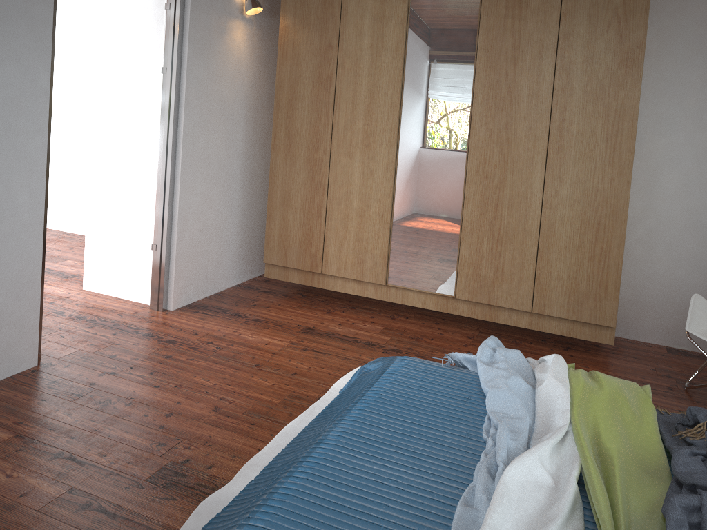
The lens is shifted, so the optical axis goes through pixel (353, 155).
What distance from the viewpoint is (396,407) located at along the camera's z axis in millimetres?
1994

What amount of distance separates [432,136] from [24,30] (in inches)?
86.2

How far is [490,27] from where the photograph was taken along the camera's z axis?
11.3 ft

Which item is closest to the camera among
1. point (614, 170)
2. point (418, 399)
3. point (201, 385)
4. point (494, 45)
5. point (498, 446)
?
point (498, 446)

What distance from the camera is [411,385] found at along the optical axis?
7.12 feet

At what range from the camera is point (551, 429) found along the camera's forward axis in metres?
1.83

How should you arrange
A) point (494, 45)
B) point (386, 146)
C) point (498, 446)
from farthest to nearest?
point (386, 146) → point (494, 45) → point (498, 446)

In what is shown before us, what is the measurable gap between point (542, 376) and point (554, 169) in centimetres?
144

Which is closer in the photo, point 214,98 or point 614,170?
point 614,170

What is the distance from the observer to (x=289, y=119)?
3.97m

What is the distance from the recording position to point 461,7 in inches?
139

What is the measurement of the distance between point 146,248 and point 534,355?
2.38m

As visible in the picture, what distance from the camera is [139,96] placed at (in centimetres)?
370

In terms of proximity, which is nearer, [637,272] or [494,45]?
[494,45]

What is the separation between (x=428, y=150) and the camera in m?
3.63

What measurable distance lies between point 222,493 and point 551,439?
1034 mm

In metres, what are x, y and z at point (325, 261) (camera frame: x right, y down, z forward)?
(-0.18, 0.69, 3.89)

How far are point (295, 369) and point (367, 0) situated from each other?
2.19 metres

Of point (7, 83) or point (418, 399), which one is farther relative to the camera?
point (7, 83)

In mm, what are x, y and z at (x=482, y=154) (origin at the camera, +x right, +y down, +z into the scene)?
(747, -5, 3493)

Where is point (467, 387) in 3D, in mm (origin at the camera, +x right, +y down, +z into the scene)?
(415, 843, 2190)

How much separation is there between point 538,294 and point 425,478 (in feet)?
6.51

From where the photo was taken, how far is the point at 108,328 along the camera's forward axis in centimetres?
328
